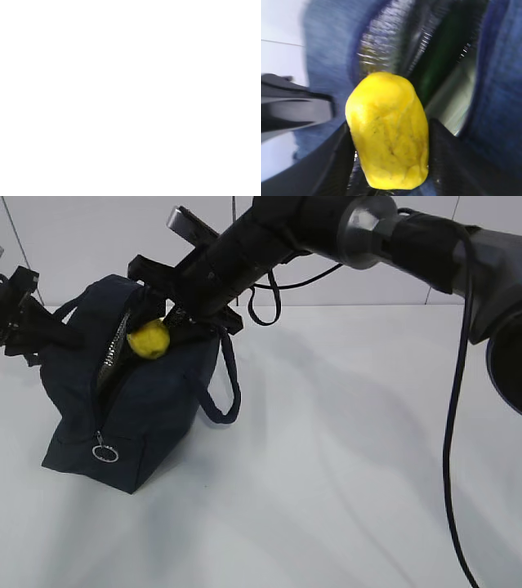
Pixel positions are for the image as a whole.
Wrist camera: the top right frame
(1) How much distance separates the camera from the lemon near (388, 130)?
Solution: About 9.9cm.
(2) What is the depth value of the point at (354, 121)?
Solution: About 10.0cm.
(3) Camera distance of the point at (428, 149)?
Solution: About 11.1cm.
(4) what is distance of the point at (365, 161) to the camera
Solution: About 10.4cm.
(5) Would the point at (346, 149) be farther from the viewpoint than the point at (316, 179)? Reply YES or NO.
Solution: YES.
